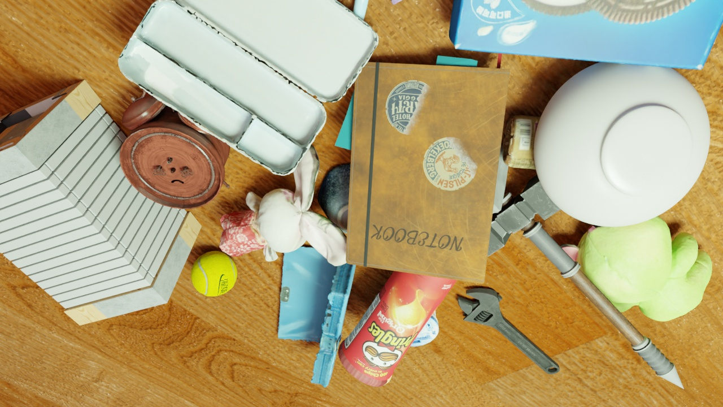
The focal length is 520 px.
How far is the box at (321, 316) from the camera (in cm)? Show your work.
Edges: (346, 263), (321, 385)
Actual size parallel to the image plane ~ 19.1 cm
Size in pixels = sqrt((346 - 321)**2 + (385 - 263)**2) = 125 px
Distance = focal length * actual size / size in pixels = 520 * 19.1 / 125 = 79.5 cm
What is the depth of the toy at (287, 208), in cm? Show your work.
Edges: (220, 238), (345, 238)
Actual size parallel to the image plane ~ 16.2 cm
Size in pixels = 345 - 220 = 125 px
Distance = focal length * actual size / size in pixels = 520 * 16.2 / 125 = 67.4 cm
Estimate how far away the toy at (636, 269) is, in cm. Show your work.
Edges: (577, 259), (711, 259)
Actual size parallel to the image plane ~ 17.6 cm
Size in pixels = 711 - 577 = 134 px
Distance = focal length * actual size / size in pixels = 520 * 17.6 / 134 = 68.3 cm
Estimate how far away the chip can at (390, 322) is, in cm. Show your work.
Edges: (426, 275), (357, 379)
Actual size parallel to the image plane ~ 17.3 cm
Size in pixels = sqrt((426 - 357)**2 + (379 - 275)**2) = 125 px
Distance = focal length * actual size / size in pixels = 520 * 17.3 / 125 = 72.0 cm
